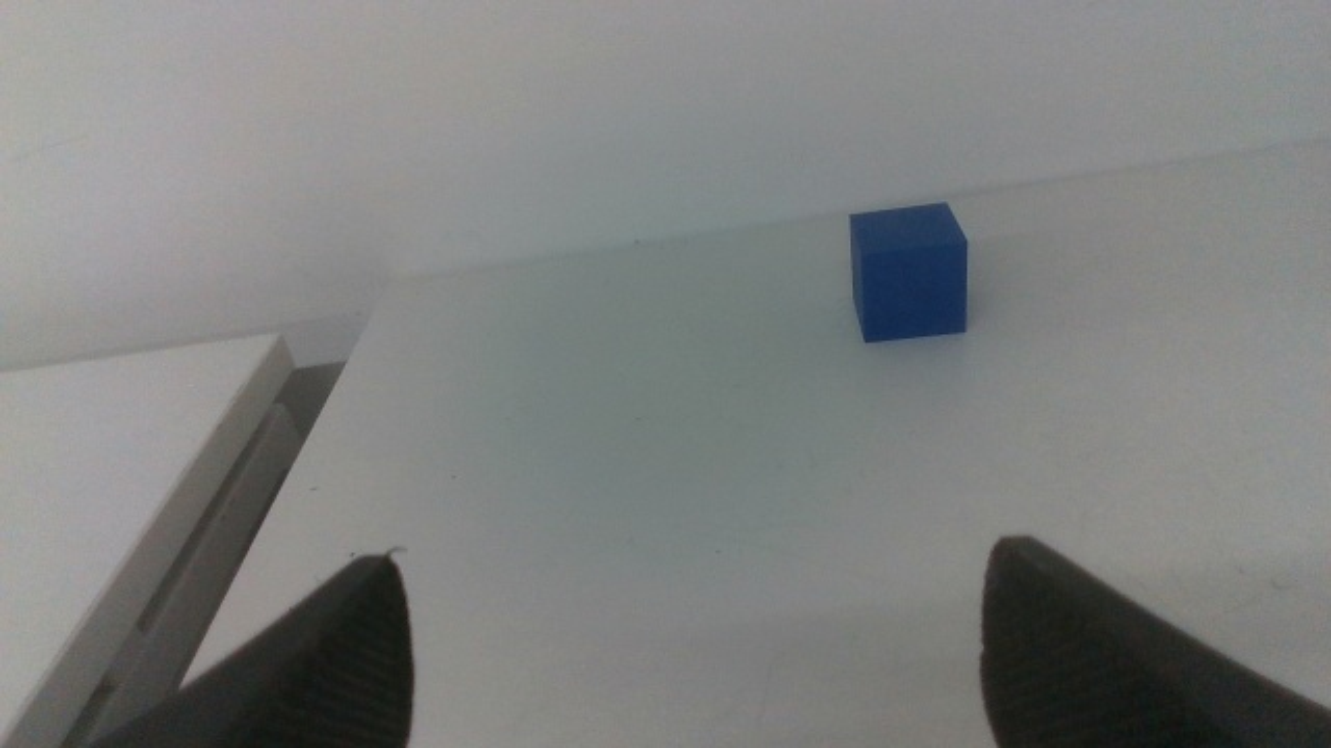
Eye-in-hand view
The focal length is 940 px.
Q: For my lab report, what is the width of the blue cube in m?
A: Approx. 0.051 m
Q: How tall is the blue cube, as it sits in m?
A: Approx. 0.056 m
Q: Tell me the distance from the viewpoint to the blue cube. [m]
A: Approx. 0.443 m
